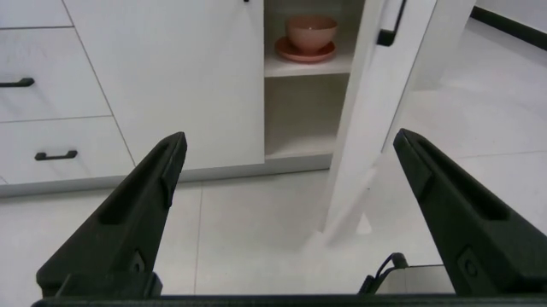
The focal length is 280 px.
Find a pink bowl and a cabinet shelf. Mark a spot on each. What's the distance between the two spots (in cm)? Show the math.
Pink bowl: at (311, 31), depth ≈ 71.3 cm
Cabinet shelf: at (294, 69), depth ≈ 72.0 cm
Difference in the image plane ≈ 10.6 cm
Depth difference = 72.0 - 71.3 = 0.7 cm
Straight-line distance = √(difference in the image plane² + depth difference²) = √(10.6² + 0.7²) = 10.6 cm
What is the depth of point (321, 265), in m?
0.749
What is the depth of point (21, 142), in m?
0.724
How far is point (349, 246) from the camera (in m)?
0.789
